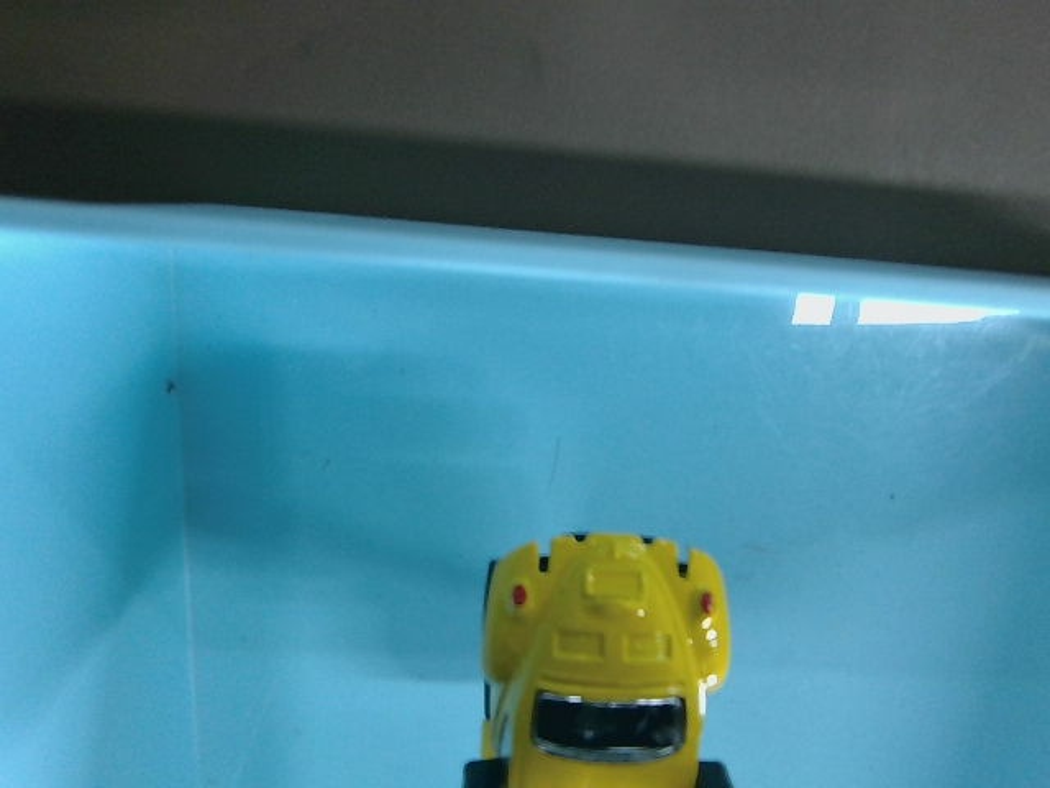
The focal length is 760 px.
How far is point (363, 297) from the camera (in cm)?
20.1
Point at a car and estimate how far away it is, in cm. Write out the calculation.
Pixel: (607, 649)
Endpoints: (483, 660), (729, 660)
Apparent span = 729 − 483 = 246 px
Real span ≈ 4.6 cm
Distance = focal length × real span / apparent span = 760 × 4.6 / 246 = 14.2 cm
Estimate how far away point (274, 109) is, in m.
0.185
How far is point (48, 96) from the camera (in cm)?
18.2
